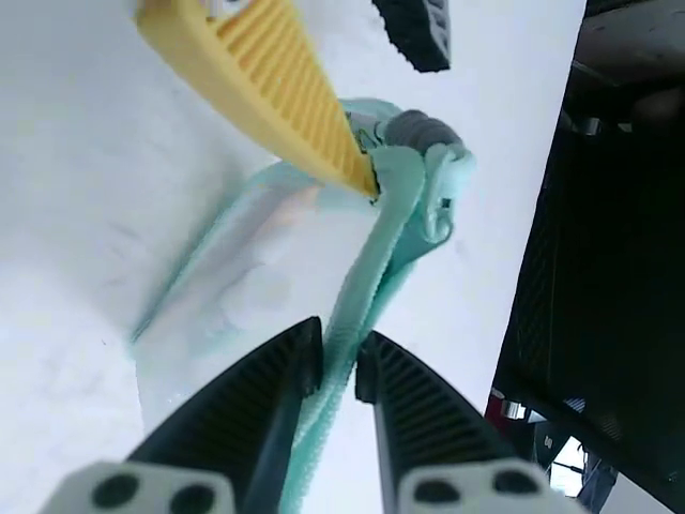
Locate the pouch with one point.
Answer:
[231, 288]

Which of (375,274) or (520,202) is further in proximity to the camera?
(520,202)

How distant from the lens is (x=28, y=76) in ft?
0.721

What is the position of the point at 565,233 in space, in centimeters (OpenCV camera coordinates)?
(34.5, -3.8, 78.1)

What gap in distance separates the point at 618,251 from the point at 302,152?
2.355 ft

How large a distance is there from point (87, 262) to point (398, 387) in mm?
215

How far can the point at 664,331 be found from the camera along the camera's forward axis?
2.061 feet

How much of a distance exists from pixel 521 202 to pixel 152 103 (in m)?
0.332

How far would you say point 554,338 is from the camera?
2.558ft

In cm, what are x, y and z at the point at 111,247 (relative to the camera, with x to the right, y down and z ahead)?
(-13.0, -0.5, 26.2)

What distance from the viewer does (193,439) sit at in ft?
0.290

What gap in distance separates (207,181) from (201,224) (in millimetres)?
26

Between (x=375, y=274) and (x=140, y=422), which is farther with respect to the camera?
(x=140, y=422)

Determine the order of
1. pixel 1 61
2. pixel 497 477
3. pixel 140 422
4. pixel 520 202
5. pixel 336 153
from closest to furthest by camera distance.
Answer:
pixel 497 477 < pixel 336 153 < pixel 1 61 < pixel 140 422 < pixel 520 202

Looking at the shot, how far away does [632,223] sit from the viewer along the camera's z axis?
0.698 metres

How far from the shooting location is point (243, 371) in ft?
0.367

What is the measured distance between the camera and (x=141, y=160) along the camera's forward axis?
0.257 meters

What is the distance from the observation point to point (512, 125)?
0.413 metres
